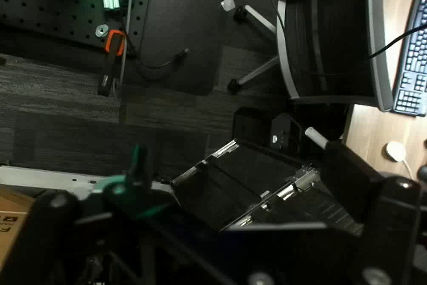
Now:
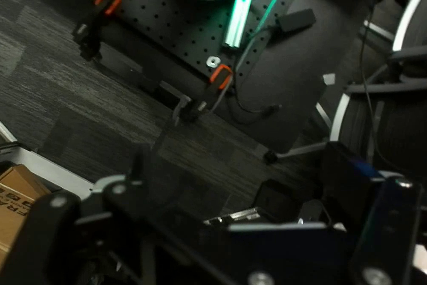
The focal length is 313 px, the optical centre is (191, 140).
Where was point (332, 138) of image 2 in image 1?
[280, 48]
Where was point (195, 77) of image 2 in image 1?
[91, 52]
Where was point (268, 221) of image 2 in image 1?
[248, 148]
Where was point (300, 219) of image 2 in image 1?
[274, 136]
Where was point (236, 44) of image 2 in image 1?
[116, 4]
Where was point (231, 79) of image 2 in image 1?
[126, 42]
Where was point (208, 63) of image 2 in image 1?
[97, 33]
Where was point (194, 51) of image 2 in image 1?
[79, 26]
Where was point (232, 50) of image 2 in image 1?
[116, 12]
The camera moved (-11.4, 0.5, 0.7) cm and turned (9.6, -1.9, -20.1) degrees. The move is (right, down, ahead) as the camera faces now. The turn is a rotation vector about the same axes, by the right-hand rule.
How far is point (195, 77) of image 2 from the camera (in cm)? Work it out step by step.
Match in image 1: (91, 52)
Lens distortion: small
Corrected for the turn = (91, 52) rotated by (-9.6, 1.9, 20.1) degrees = (131, 81)
Shift in x = 131 - 195 = -64 px
Pixels from centre = 131 - 191 = -60 px
Depth = (focal length * move right - pixels from centre * move ahead) / shift = (313 * (-11.4) - (-60) * 0.7) / (-64) = (-3568.2 - (-42)) / (-64) = -3526.2 / (-64) = 55.1 cm
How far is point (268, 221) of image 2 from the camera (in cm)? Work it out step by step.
Match in image 1: (248, 148)
Lens distortion: small
Corrected for the turn = (248, 148) rotated by (-9.6, 1.9, 20.1) degrees = (244, 222)
Shift in x = 244 - 268 = -24 px
Pixels from centre = 244 - 191 = 53 px
Depth = (focal length * move right - pixels from centre * move ahead) / shift = (313 * (-11.4) - 53 * 0.7) / (-24) = (-3568.2 - 37.1) / (-24) = -3605.3 / (-24) = 150.2 cm
